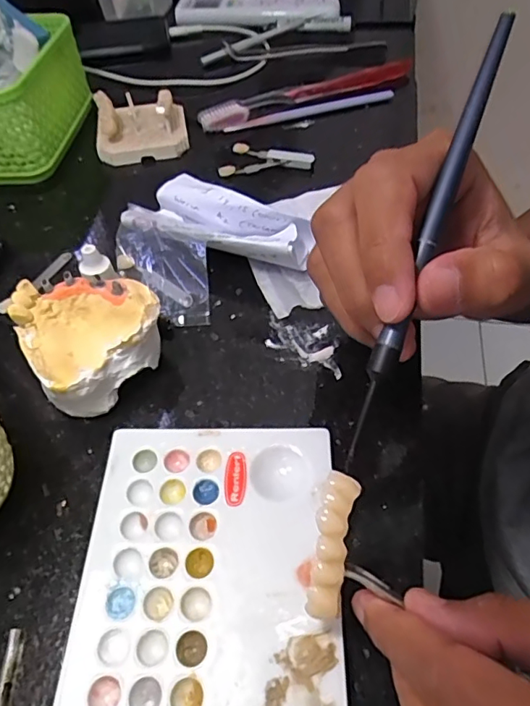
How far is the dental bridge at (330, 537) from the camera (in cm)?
16.5
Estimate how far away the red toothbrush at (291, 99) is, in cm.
42.3
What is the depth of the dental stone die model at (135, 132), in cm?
38.8
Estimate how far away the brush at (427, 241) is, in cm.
16.9
